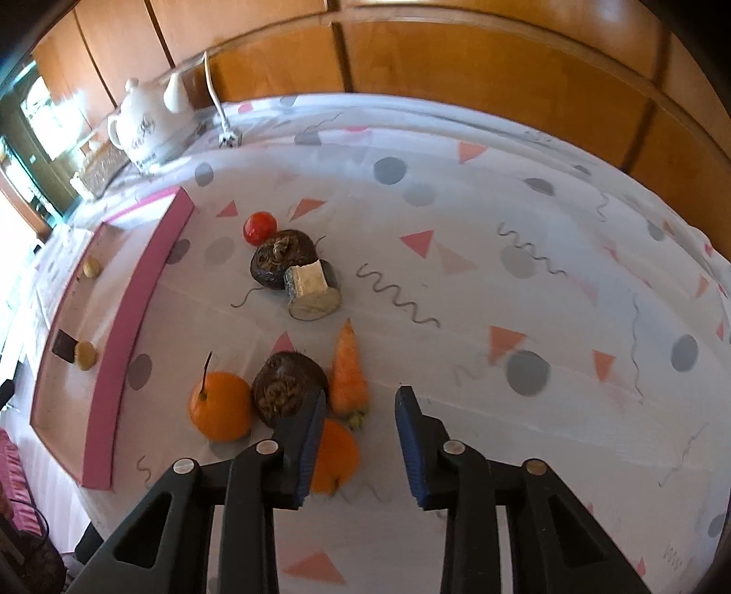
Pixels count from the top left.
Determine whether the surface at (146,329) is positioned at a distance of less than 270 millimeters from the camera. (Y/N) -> Y.
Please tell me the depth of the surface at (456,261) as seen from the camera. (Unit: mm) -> It's roughly 189 millimeters from the lens.
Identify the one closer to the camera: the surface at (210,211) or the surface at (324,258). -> The surface at (324,258), I think.
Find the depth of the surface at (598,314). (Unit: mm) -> I'd estimate 155 millimeters.
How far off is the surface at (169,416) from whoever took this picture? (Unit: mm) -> Around 156 millimeters.
